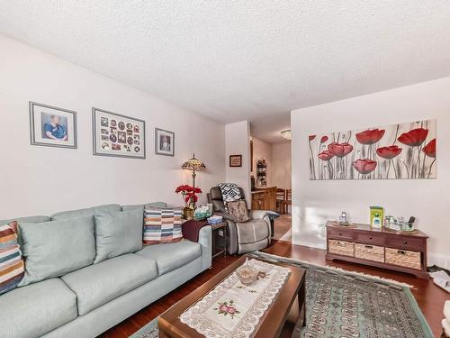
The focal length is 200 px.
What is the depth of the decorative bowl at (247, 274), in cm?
142.0
